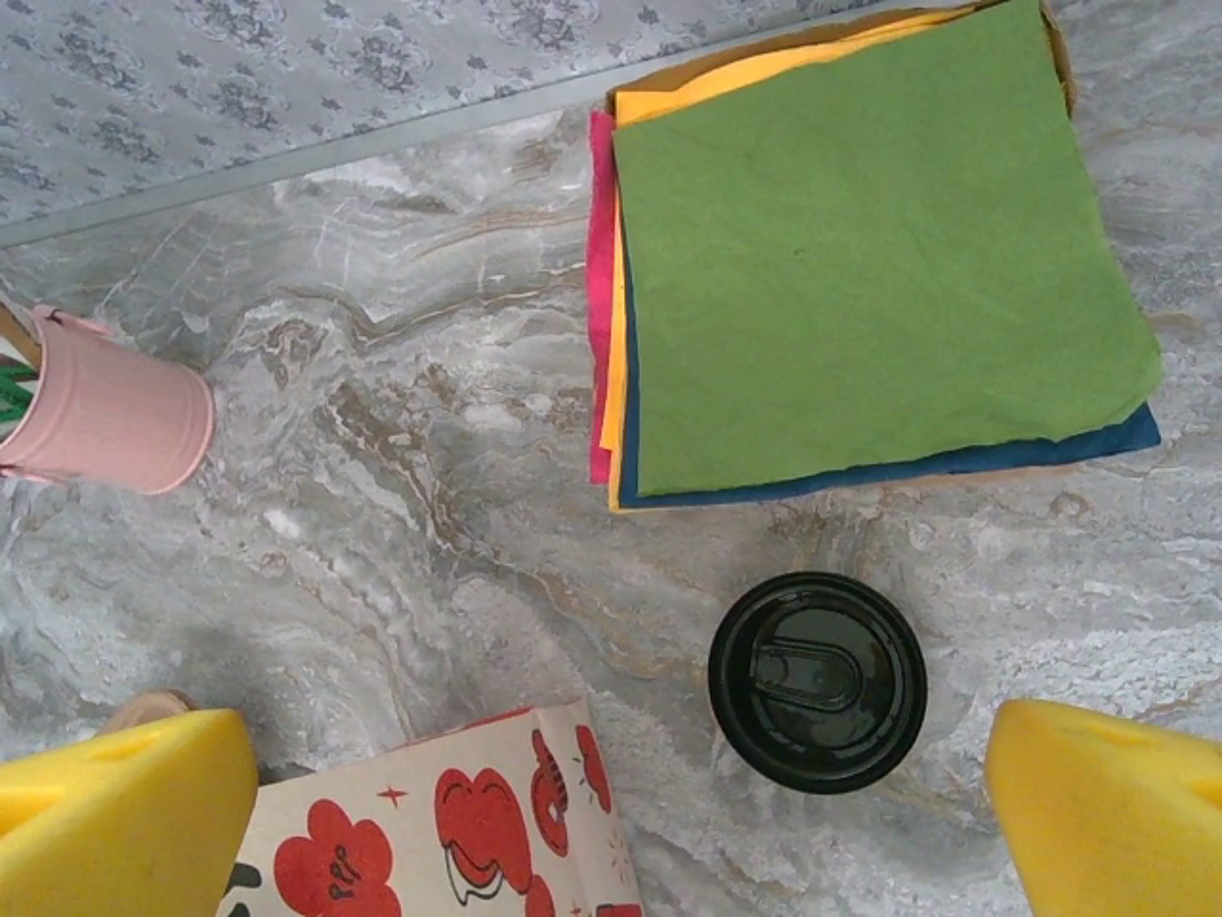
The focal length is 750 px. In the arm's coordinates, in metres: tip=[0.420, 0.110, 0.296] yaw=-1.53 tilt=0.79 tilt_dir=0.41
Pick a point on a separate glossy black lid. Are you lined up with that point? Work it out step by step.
Separate glossy black lid: at (816, 667)
Going straight down, the gripper lands at: (823, 691)
Gap right in the image ~ -0.003 m
Gap up in the image ~ 0.010 m
Image right, in the arm's axes = (cos(yaw), sin(yaw)) = (cos(-1.53), sin(-1.53)) = (0.041, -0.999)
Image up, in the arm's axes = (-sin(yaw), cos(yaw)) = (0.999, 0.041)
Move = gap right * image right + gap up * image up = -0.003 * (0.041, -0.999) + 0.010 * (0.999, 0.041) = (0.010, 0.003) m
Target = tip + move = (0.420, 0.110) + (0.010, 0.003) = (0.430, 0.113) m
Distance to move = sqrt(0.010**2 + 0.003**2) = 0.010 m
Lined up (within 0.02 m)? 0.010 < 0.02, so yes
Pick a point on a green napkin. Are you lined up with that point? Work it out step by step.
Green napkin: at (875, 276)
Going straight down, the gripper lands at: (823, 691)
Gap right in the image ~ 0.041 m
Gap up in the image ~ 0.170 m
Image right, in the arm's axes = (cos(yaw), sin(yaw)) = (cos(-1.53), sin(-1.53)) = (0.041, -0.999)
Image up, in the arm's axes = (-sin(yaw), cos(yaw)) = (0.999, 0.041)
Move = gap right * image right + gap up * image up = 0.041 * (0.041, -0.999) + 0.170 * (0.999, 0.041) = (0.172, -0.034) m
Target = tip + move = (0.420, 0.110) + (0.172, -0.034) = (0.592, 0.076) m
Distance to move = sqrt(0.172**2 + (-0.034)**2) = 0.175 m
Lined up (within 0.02 m)? 0.175 >= 0.02, so no
